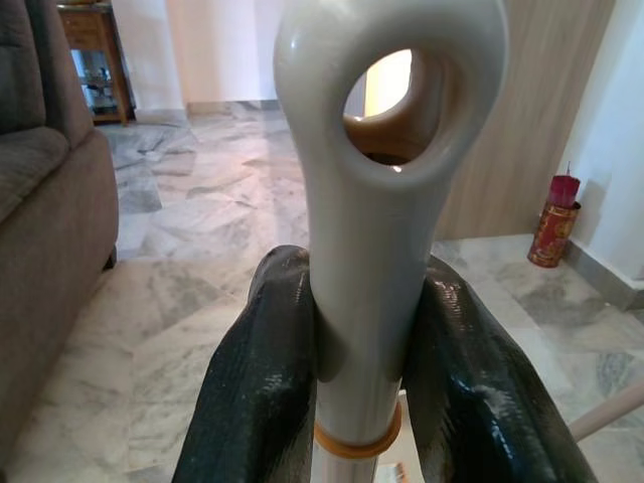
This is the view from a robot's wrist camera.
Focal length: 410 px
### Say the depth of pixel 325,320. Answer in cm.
7

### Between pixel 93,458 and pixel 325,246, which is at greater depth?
pixel 93,458

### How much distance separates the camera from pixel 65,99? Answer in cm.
98

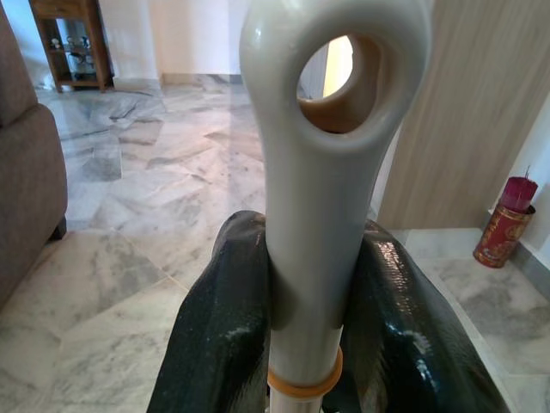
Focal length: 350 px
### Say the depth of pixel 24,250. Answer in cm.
88

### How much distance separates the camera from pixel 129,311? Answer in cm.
93

